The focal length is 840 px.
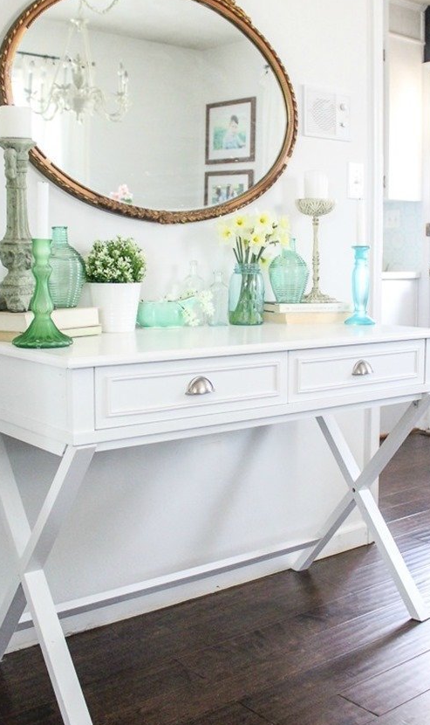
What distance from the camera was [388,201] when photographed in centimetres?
490

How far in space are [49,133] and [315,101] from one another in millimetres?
1029

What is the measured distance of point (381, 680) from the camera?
2.07 metres

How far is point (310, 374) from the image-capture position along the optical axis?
2047mm

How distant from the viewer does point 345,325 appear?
2.48 metres

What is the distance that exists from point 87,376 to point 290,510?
1374mm

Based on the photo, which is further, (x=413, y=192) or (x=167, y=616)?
(x=413, y=192)

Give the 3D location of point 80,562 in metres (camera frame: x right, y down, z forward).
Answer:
(-0.37, 0.55, 2.32)

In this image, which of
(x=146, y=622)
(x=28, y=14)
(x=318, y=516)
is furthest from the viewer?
(x=318, y=516)

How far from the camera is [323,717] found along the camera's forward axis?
6.26ft

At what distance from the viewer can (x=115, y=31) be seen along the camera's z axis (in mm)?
2228

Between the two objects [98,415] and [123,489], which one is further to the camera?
[123,489]

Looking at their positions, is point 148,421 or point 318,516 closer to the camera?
point 148,421

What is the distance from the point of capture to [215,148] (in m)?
2.47

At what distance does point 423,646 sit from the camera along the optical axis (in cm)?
225

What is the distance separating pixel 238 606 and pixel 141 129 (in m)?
1.41

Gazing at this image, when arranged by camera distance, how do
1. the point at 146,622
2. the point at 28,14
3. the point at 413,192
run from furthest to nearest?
the point at 413,192
the point at 146,622
the point at 28,14

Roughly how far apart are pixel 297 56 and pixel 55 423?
63.6 inches

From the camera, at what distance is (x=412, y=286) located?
4935mm

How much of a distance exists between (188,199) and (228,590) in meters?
1.21

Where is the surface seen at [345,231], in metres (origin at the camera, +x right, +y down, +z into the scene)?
(0.46, -0.46, 2.94)

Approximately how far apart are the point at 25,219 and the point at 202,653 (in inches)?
47.2

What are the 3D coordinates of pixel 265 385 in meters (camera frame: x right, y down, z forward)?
(0.12, 0.05, 1.95)
